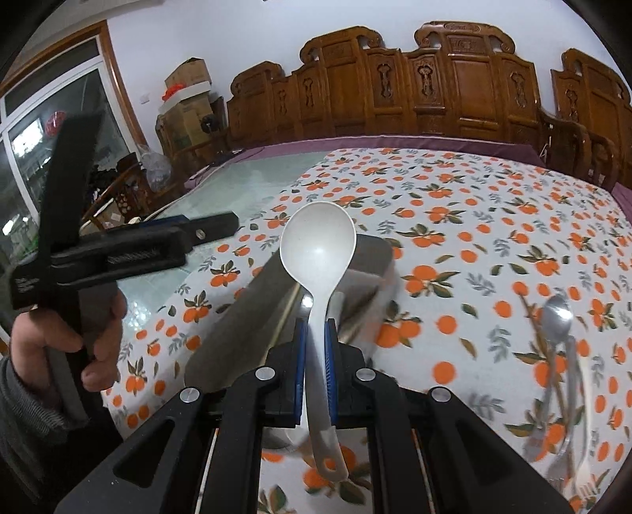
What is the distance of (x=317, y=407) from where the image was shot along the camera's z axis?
0.097m

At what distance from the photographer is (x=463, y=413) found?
53 millimetres

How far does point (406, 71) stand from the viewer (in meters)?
0.859

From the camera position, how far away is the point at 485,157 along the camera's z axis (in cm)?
44.1

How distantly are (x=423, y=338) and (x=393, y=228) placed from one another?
0.568 ft

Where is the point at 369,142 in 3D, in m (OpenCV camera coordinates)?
(0.255, -0.578, 1.014)

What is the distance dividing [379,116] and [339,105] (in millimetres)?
252

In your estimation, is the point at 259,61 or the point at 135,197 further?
the point at 259,61

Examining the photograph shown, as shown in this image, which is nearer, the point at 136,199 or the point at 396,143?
the point at 396,143

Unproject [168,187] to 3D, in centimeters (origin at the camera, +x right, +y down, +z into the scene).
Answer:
(-111.5, -60.9, 155.1)

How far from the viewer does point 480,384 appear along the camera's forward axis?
14.8 centimetres

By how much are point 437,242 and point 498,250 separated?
85 mm

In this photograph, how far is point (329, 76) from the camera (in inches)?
42.68

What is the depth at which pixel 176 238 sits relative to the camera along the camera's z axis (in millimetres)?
107

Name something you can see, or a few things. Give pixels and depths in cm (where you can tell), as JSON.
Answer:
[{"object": "white ladle", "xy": [318, 241], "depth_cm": 16.3}, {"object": "grey knit sleeve", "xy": [23, 399]}, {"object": "coiled spring", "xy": [136, 259], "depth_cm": 10.2}]

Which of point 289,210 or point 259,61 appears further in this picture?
point 259,61

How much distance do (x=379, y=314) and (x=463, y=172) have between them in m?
0.393

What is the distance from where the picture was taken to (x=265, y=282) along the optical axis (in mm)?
249
